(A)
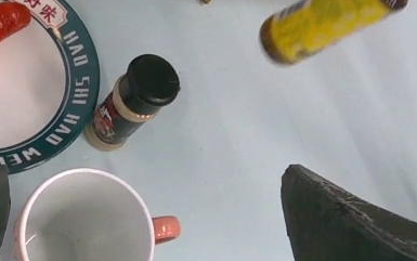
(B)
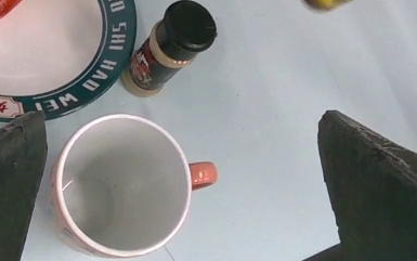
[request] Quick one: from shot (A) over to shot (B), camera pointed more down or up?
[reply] down
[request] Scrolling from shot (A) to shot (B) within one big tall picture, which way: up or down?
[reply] down
